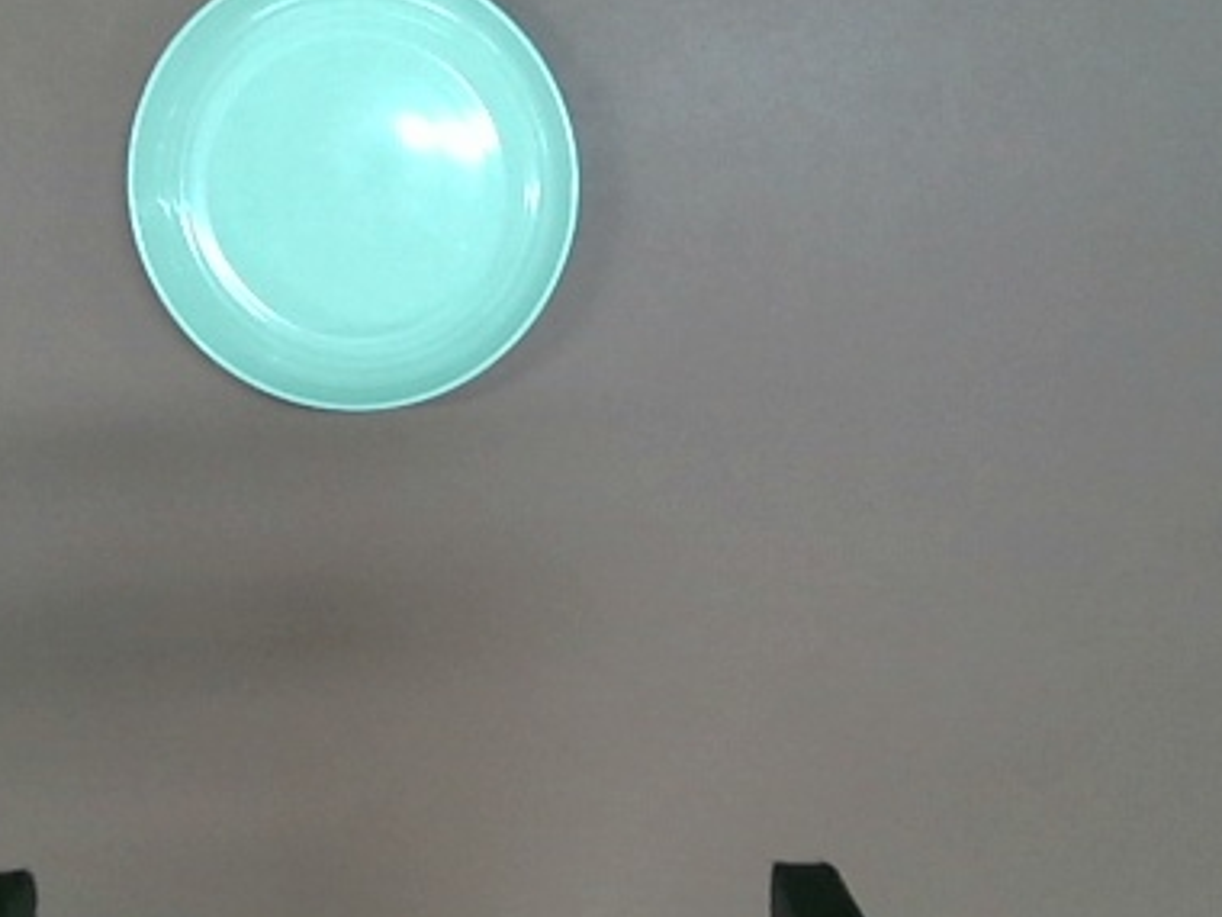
Measured from the camera, the mint-green round plate is fifty-seven centimetres away.
In reality, the mint-green round plate is twenty centimetres wide.
